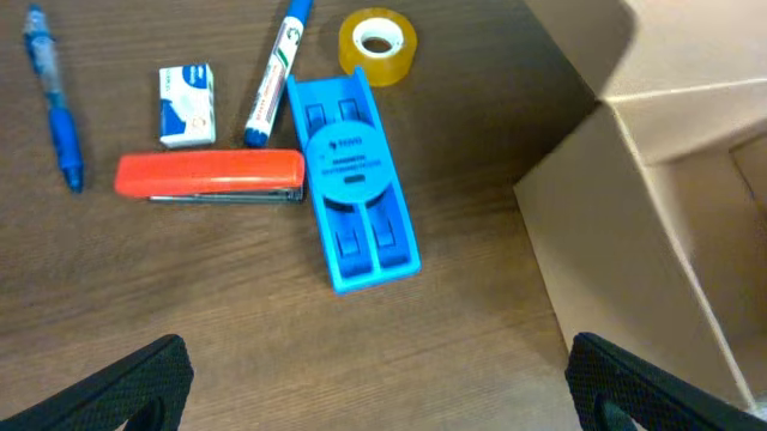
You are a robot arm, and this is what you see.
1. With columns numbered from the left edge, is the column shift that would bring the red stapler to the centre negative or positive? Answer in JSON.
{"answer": "positive"}
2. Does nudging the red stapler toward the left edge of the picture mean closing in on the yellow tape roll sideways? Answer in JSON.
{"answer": "no"}
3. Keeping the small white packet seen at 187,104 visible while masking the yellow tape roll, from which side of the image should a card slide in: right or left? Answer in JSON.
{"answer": "right"}
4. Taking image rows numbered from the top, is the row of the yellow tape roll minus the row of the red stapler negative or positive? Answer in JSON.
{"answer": "negative"}
